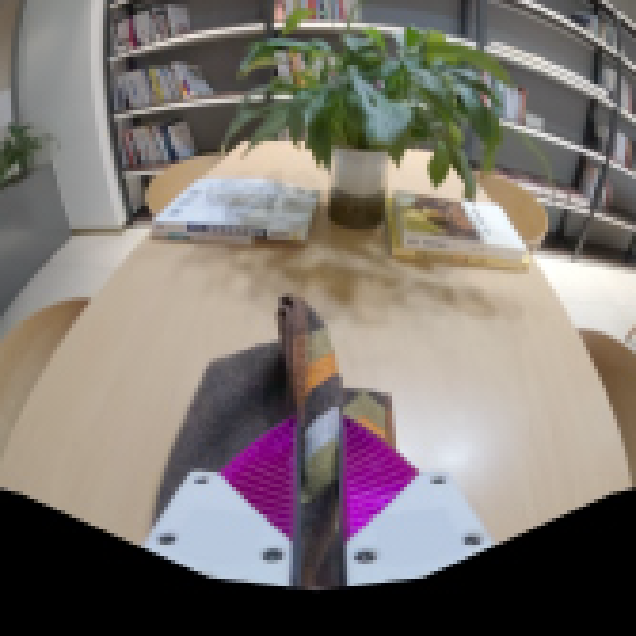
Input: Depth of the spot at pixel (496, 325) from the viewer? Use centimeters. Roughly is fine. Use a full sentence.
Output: From the viewpoint of this photo, the spot at pixel (496, 325) is 38 cm away.
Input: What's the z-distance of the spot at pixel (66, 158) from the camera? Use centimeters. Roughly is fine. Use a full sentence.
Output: The spot at pixel (66, 158) has a depth from the camera of 159 cm.
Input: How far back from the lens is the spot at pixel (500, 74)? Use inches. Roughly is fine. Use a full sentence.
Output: The spot at pixel (500, 74) lies at roughly 12 in from the camera.
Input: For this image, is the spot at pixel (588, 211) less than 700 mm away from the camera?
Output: no
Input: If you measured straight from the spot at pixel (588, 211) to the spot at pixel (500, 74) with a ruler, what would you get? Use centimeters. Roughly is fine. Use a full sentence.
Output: As the crow flies, the spot at pixel (588, 211) to the spot at pixel (500, 74) is 208 cm.
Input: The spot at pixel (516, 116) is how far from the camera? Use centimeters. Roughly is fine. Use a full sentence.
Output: The spot at pixel (516, 116) sits 143 cm from the camera.
